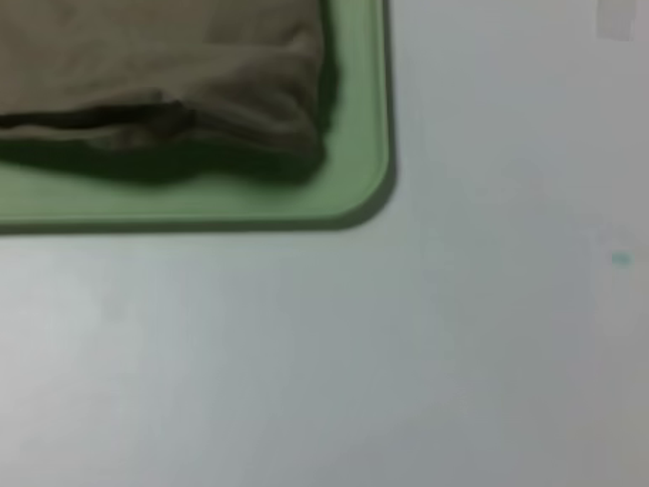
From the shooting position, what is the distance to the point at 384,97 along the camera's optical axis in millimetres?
433

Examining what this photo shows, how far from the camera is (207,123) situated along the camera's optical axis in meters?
0.376

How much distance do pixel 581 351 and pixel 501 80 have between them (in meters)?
0.141

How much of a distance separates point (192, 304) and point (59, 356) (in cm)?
6.7

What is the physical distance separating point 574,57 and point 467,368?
170 mm

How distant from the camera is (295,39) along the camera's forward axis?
0.402 meters

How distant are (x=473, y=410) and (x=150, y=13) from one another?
9.20 inches

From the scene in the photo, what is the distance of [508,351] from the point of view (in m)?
0.411

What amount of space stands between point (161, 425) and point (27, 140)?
15.6 cm

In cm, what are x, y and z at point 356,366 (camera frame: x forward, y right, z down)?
(40.7, 1.5, 5.8)

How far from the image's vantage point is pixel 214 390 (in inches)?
15.80

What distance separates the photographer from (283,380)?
0.404 meters

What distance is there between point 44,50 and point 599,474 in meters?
0.311

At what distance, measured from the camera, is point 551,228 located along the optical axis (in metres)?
0.427

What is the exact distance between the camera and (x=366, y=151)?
0.432 metres

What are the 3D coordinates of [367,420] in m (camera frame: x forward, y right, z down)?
(0.400, 0.020, 0.082)

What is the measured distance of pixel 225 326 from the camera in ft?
1.343

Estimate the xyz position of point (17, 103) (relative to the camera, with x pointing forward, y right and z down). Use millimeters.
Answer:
(374, -133, -61)
